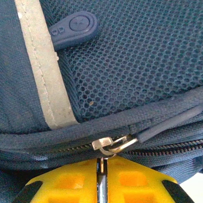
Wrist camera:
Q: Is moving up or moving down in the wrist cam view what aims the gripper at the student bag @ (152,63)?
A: up
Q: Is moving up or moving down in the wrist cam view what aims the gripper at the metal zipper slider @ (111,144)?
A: up
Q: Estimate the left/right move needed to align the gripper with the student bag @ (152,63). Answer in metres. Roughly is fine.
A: right by 0.02
